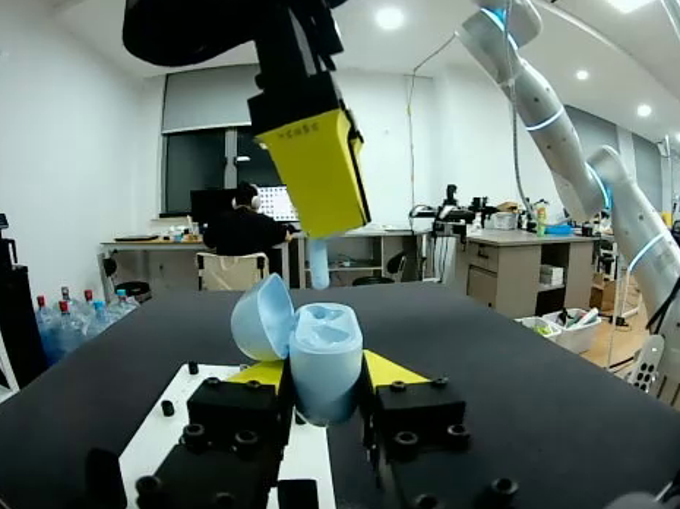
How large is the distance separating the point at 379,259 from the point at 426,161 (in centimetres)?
113.9

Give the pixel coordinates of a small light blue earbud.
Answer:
(316, 264)

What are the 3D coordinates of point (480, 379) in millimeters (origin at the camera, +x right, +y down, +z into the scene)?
(155, 139, 294)

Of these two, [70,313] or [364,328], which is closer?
[364,328]

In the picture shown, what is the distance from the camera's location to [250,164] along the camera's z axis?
293.5cm

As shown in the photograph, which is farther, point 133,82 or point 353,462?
point 133,82

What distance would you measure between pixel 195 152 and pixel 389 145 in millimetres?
2020

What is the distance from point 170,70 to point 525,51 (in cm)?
358.2

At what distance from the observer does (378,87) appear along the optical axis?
2.84m

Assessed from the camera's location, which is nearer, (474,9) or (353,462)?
(353,462)

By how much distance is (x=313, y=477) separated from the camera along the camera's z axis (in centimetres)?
17.0

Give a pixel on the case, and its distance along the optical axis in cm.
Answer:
(325, 362), 8.5 cm

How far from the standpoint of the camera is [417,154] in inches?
115.40

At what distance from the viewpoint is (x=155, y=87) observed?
101.39 inches

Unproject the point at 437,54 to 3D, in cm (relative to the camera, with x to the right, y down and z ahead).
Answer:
(98.1, -191.2, 242.3)

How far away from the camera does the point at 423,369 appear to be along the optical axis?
33.2cm

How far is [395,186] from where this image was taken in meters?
2.94

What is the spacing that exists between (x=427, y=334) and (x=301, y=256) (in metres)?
2.16

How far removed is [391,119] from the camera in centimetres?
288.1
